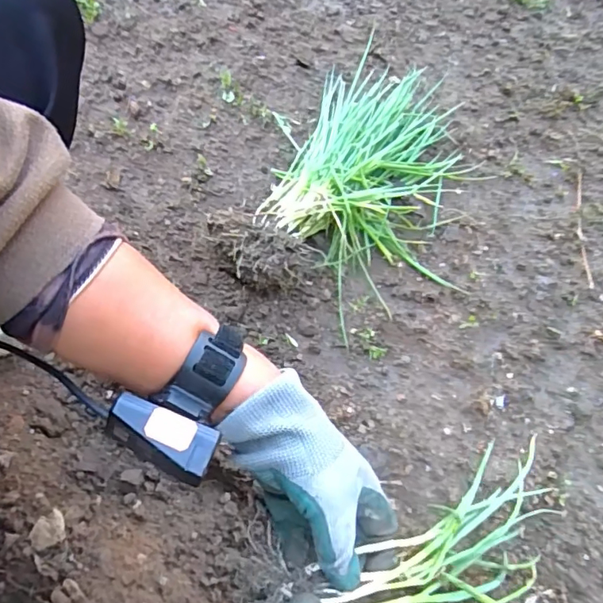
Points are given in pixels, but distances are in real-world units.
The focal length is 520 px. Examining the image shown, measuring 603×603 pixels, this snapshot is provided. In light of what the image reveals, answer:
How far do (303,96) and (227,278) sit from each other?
0.333m

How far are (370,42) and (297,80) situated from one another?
14.7cm

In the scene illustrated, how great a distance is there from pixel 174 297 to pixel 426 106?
0.579m

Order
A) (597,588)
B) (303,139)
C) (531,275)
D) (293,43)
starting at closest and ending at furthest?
(597,588) < (531,275) < (303,139) < (293,43)

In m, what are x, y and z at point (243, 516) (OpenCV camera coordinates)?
(-0.062, 0.231, 0.558)

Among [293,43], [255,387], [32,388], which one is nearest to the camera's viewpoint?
[255,387]

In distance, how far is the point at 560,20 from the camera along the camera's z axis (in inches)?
36.11

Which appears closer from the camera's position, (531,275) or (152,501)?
(152,501)

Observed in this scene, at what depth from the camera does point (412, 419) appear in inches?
23.52

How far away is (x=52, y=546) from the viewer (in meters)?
0.511

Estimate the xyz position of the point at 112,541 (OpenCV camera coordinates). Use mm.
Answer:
(-192, 244, 528)

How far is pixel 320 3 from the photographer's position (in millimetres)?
902

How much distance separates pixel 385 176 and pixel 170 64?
1.297 ft

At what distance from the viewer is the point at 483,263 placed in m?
0.687

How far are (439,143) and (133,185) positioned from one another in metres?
0.439

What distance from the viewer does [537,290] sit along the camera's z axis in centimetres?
68.0

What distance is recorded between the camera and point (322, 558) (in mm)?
338

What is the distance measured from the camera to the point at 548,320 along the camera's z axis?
66.5 cm

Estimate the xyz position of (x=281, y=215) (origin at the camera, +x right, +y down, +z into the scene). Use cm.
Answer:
(-2.4, -10.4, 62.8)

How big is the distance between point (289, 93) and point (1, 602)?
734 millimetres

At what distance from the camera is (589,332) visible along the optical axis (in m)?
0.658

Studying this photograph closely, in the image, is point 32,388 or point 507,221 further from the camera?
point 507,221

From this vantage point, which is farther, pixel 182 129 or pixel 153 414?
pixel 182 129
